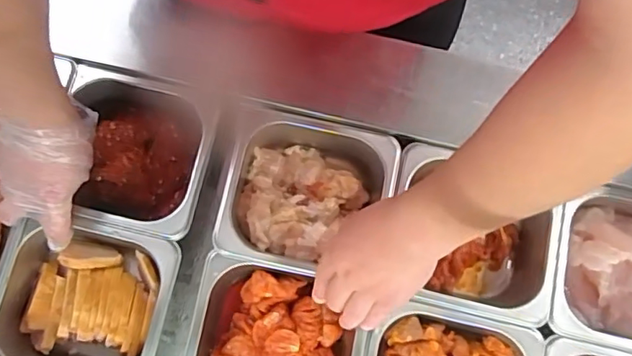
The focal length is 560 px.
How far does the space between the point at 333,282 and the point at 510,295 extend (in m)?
0.223

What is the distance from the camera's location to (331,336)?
60.3cm

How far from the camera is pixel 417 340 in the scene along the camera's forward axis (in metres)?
0.590

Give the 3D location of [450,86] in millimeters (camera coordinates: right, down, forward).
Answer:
(149, -102, 629)

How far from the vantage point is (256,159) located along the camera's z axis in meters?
0.625

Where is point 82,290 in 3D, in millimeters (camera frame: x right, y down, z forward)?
(-246, 119, 580)

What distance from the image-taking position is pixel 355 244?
50.4 cm

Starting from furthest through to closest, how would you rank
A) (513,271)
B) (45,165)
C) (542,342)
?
(513,271) → (542,342) → (45,165)

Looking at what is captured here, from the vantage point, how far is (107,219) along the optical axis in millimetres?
576

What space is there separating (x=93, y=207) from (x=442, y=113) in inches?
15.56

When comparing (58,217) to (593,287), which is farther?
(593,287)

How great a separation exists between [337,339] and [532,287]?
8.69 inches

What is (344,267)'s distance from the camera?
19.96 inches

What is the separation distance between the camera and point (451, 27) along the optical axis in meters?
0.778

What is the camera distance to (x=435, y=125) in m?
0.623

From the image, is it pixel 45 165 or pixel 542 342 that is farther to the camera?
pixel 542 342

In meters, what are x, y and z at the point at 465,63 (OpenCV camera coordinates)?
(0.166, -0.127, 0.633)

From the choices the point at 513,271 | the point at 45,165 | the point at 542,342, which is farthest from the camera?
the point at 513,271

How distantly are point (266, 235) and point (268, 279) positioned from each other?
0.168 feet

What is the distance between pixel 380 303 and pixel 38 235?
362 mm

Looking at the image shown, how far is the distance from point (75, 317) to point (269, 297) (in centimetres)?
19.9

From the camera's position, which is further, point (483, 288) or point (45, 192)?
point (483, 288)

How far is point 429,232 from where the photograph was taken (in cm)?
43.8
